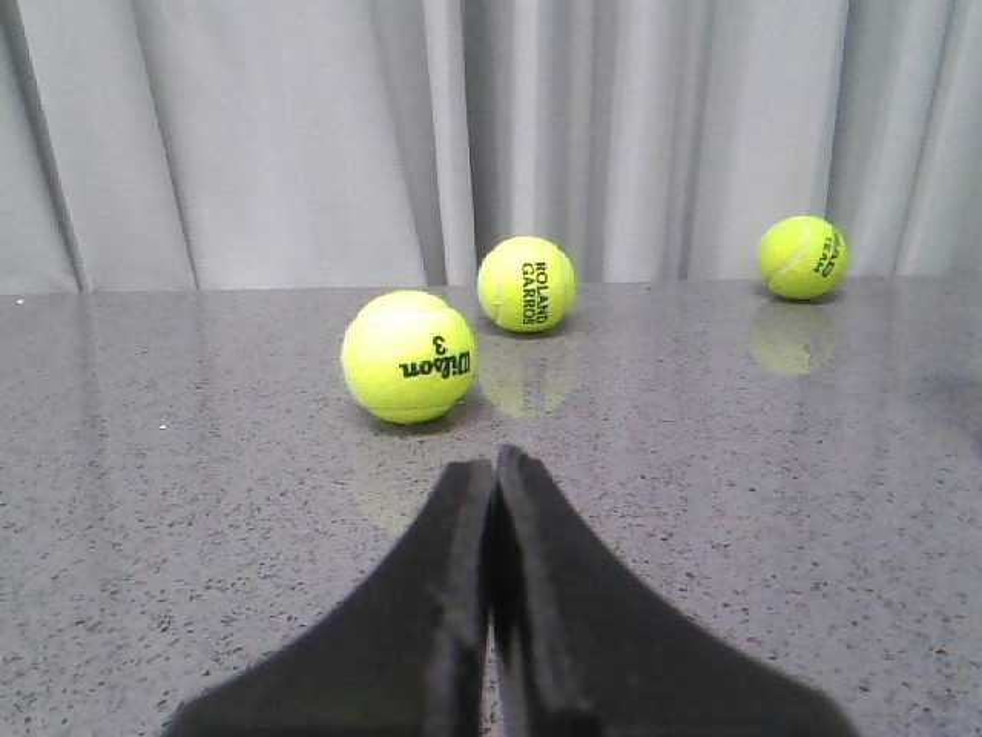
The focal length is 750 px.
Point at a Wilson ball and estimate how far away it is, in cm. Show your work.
Pixel: (410, 356)
Edges: (360, 405), (457, 308)
Size in the image = sqrt((457 - 360)**2 + (405 - 308)**2) = 137 px
Real size ~ 6.8 cm
Distance from the camera = focal length * real size / size in the image = 750 * 6.8 / 137 = 37.2 cm
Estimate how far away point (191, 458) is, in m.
0.362
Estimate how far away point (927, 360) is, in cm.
46.7
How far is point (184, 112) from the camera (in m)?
0.602
